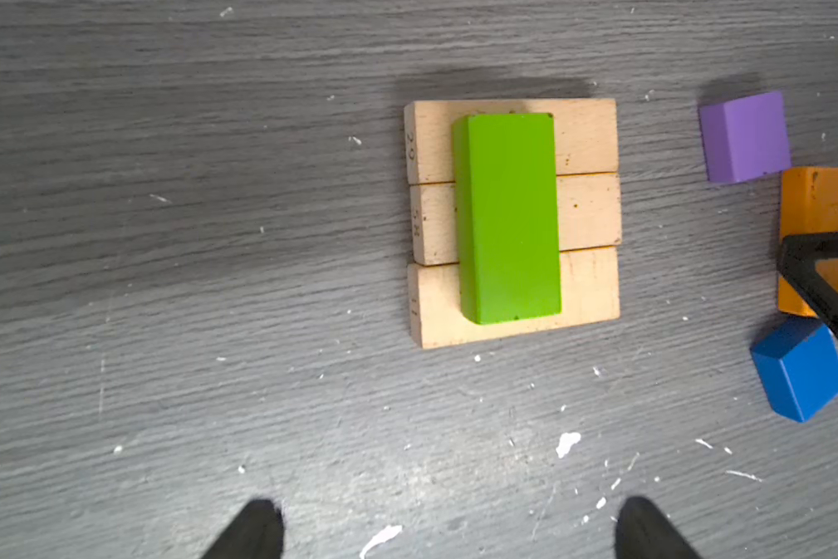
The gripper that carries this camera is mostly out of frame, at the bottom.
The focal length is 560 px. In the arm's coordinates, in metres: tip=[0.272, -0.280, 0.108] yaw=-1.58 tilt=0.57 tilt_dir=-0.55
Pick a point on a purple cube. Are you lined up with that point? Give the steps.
Purple cube: at (741, 128)
Spot straight below the gripper: (342, 384)
Error right in the picture ~ 0.147 m
Error up in the picture ~ 0.084 m
Picture right, in the arm's axes = (cos(yaw), sin(yaw)) = (cos(-1.58), sin(-1.58)) = (-0.009, -1.000)
Picture up, in the arm's axes = (-sin(yaw), cos(yaw)) = (1.000, -0.009)
Move = error right * picture right + error up * picture up = 0.147 * (-0.009, -1.000) + 0.084 * (1.000, -0.009) = (0.083, -0.148) m
Target = tip + move = (0.272, -0.280) + (0.083, -0.148) = (0.355, -0.428) m
Distance to move = sqrt(0.083**2 + (-0.148)**2) = 0.170 m
Lined up (within 0.02 m)? 0.170 >= 0.02, so no
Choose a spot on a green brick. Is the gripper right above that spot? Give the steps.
Green brick: at (508, 239)
Spot straight below the gripper: (342, 384)
Error right in the picture ~ 0.046 m
Error up in the picture ~ 0.045 m
Picture right, in the arm's axes = (cos(yaw), sin(yaw)) = (cos(-1.58), sin(-1.58)) = (-0.009, -1.000)
Picture up, in the arm's axes = (-sin(yaw), cos(yaw)) = (1.000, -0.009)
Move = error right * picture right + error up * picture up = 0.046 * (-0.009, -1.000) + 0.045 * (1.000, -0.009) = (0.045, -0.046) m
Target = tip + move = (0.272, -0.280) + (0.045, -0.046) = (0.317, -0.326) m
Distance to move = sqrt(0.045**2 + (-0.046)**2) = 0.064 m
Lined up (within 0.02 m)? 0.064 >= 0.02, so no
